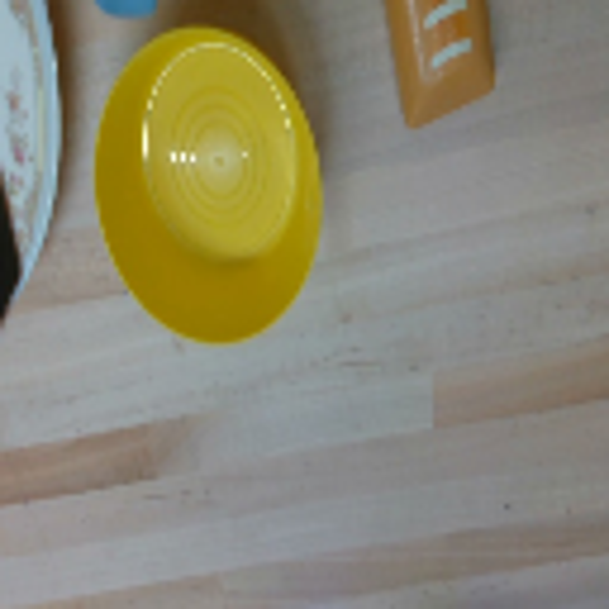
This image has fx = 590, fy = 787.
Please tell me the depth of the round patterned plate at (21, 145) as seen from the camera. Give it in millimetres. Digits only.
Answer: 325
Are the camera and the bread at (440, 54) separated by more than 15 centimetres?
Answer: yes
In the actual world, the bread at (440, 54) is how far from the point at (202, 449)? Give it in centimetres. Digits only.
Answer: 24.7
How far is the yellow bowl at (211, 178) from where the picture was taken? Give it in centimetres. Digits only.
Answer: 33.5
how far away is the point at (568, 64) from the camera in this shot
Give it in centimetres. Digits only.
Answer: 31.5
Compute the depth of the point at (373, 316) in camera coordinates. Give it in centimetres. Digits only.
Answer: 37.0
